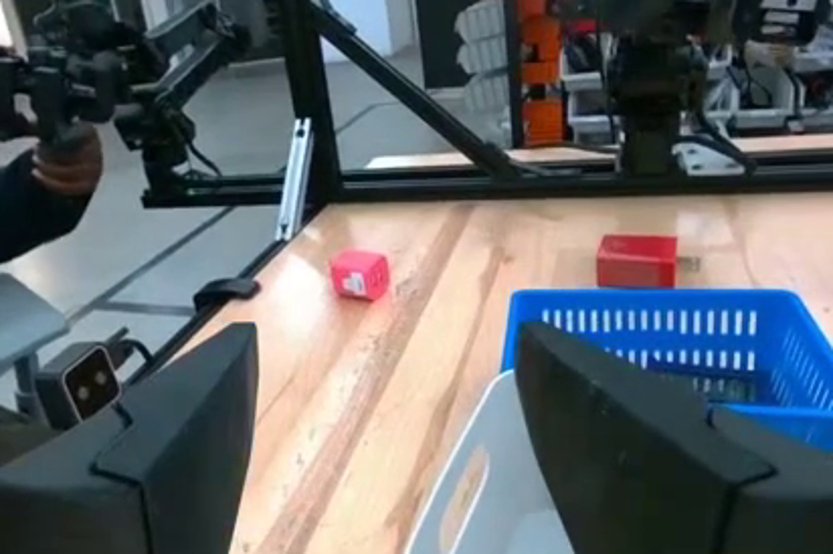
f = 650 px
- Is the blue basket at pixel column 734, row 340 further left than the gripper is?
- No
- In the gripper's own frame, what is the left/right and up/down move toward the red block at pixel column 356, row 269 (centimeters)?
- It's 1.7 cm right and 15.8 cm down in the gripper's frame.
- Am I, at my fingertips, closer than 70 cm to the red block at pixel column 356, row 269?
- Yes
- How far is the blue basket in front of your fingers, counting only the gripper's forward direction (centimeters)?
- Around 22.4 cm to go.
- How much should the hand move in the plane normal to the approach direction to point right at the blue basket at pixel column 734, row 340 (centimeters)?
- Go 22.1 cm right and 12.7 cm down.
